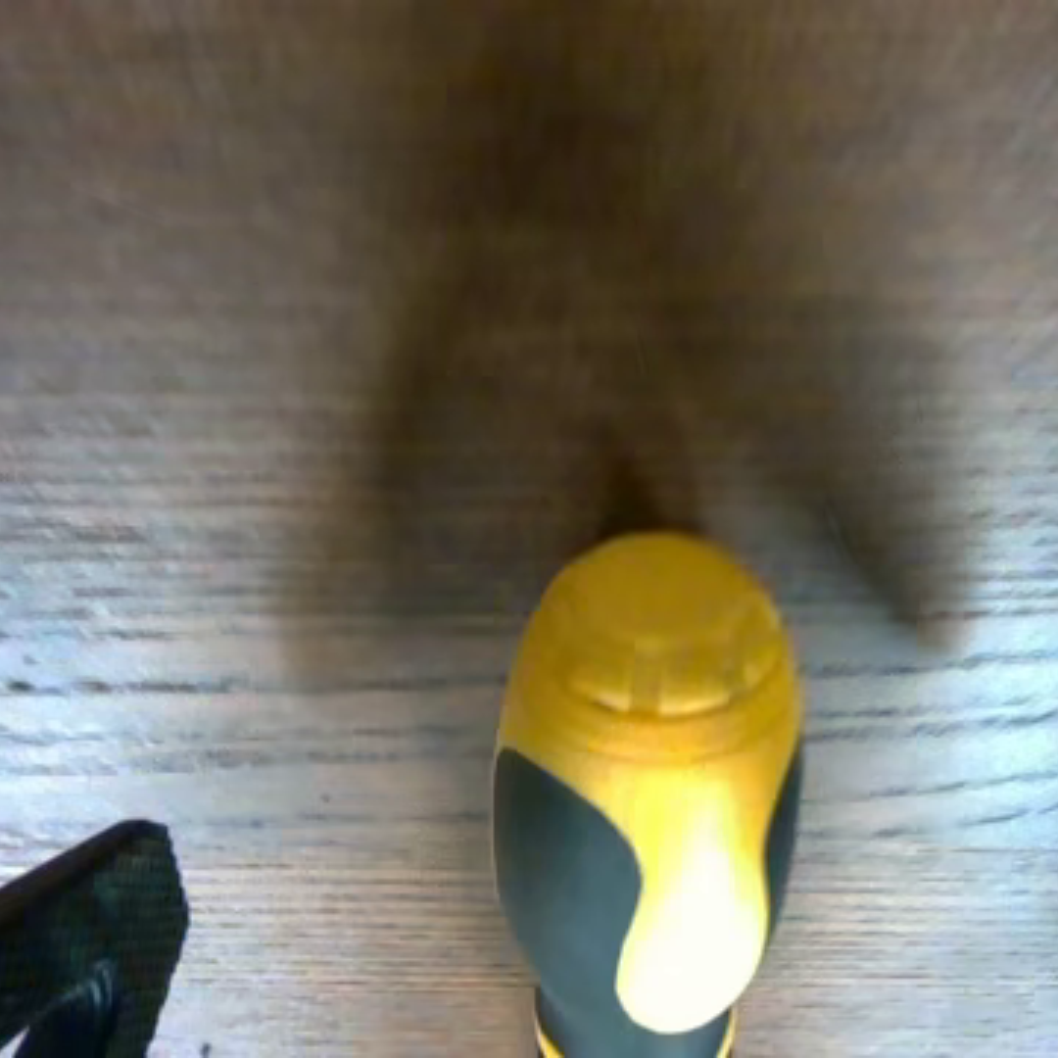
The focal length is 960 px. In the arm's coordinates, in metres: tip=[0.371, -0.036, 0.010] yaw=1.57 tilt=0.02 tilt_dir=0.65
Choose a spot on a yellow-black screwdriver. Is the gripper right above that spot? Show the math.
Yellow-black screwdriver: at (645, 774)
Spot straight below the gripper: (628, 868)
Error right in the picture: about 0.001 m
Error up in the picture: about 0.022 m
Picture right, in the arm's axes = (cos(yaw), sin(yaw)) = (cos(1.57), sin(1.57)) = (0.001, 1.000)
Picture up, in the arm's axes = (-sin(yaw), cos(yaw)) = (-1.000, 0.001)
Move = error right * picture right + error up * picture up = 0.001 * (0.001, 1.000) + 0.022 * (-1.000, 0.001) = (-0.022, 0.001) m
New position = tip + move = (0.371, -0.036) + (-0.022, 0.001) = (0.349, -0.035) m
Distance to move = sqrt((-0.022)^2 + 0.001^2) = 0.022 m
Lined up (within 0.02 m)? 0.022 >= 0.02, so no
